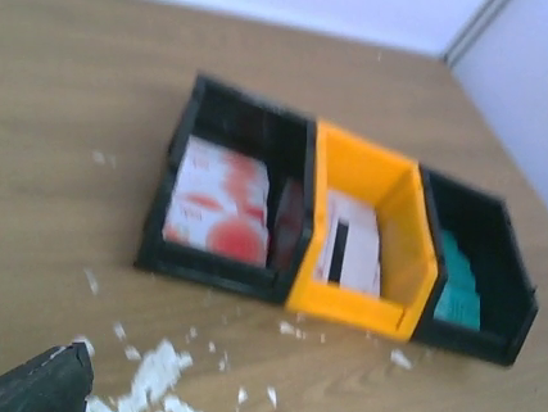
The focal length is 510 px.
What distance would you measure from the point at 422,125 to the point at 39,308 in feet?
1.851

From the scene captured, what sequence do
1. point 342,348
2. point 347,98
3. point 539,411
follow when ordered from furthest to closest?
point 347,98, point 539,411, point 342,348

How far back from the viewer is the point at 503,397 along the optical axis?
18.91 inches

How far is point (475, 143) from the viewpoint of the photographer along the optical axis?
0.768 metres

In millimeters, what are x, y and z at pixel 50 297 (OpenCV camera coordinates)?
(-155, 63, 366)

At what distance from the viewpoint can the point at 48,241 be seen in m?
0.388

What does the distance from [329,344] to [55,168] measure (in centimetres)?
27.2

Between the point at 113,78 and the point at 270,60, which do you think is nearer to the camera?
the point at 113,78

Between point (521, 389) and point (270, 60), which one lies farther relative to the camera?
point (270, 60)

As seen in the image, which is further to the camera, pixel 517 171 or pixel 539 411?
pixel 517 171

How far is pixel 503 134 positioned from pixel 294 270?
2.042 feet

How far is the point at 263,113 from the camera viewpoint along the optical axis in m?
0.478

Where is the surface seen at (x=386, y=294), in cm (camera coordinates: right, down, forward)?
(10.7, 8.4, 47.2)

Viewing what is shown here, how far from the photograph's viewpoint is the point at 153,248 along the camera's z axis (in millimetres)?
371

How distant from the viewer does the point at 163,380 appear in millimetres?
363

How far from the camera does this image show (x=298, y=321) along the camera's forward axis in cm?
43.7

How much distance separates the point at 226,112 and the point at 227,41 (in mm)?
201

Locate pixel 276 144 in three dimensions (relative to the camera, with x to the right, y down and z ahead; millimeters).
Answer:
(3, -62, 505)

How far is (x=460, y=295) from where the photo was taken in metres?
0.508

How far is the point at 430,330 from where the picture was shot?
440mm

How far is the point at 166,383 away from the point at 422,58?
722mm

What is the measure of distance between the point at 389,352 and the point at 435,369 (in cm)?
5.2

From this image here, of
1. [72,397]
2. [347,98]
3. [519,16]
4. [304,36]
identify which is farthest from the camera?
[519,16]
